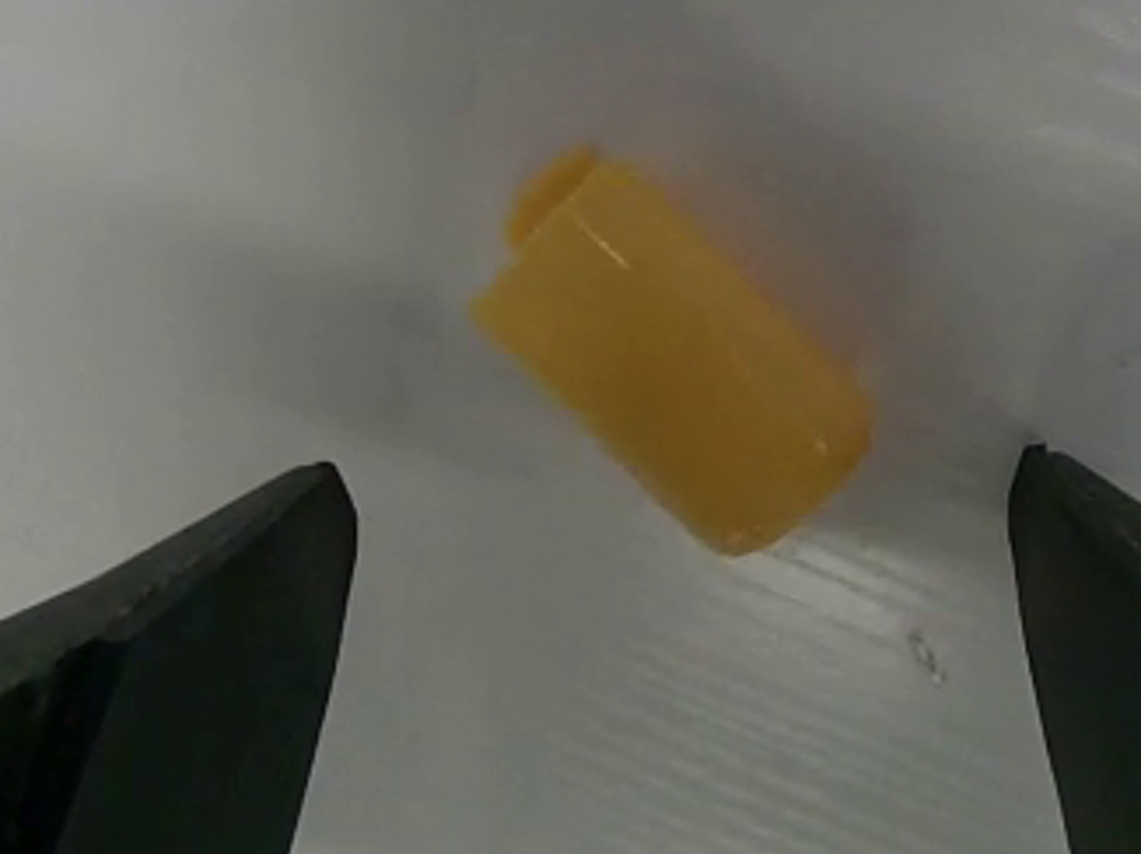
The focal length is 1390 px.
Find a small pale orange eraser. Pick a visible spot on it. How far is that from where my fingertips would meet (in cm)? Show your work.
Where the fingertips would meet: pixel (679, 487), depth: about 14.9 cm
Small pale orange eraser: pixel (740, 421), depth: about 14.2 cm
Ahead = object depth - fingertip depth = 14.2 - 14.9 = -0.7 cm
Right of the fingertips: about 0.6 cm
Down from the fingertips: about -0.8 cm
Distance = sqrt(ahead^2 + right^2 + down^2) = sqrt((-0.7)^2 + 0.6^2 + (-0.8)^2) = 1.2 cm
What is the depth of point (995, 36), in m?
0.137
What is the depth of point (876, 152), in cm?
14.3
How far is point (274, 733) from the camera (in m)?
0.124
